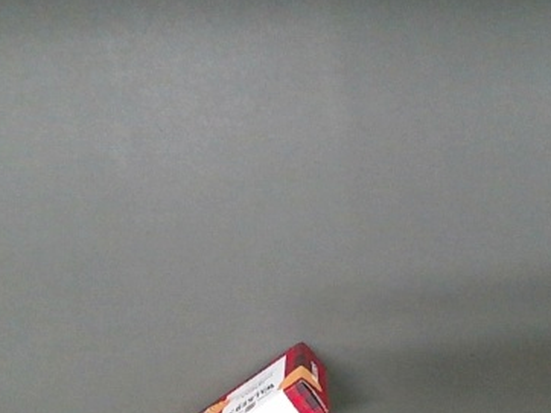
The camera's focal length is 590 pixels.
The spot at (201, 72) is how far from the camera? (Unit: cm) 54.4cm.
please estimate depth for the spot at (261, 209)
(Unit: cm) 55.1cm.
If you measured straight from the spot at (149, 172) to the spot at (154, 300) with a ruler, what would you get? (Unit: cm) 12.1cm.
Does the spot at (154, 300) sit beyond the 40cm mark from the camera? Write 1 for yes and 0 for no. 1
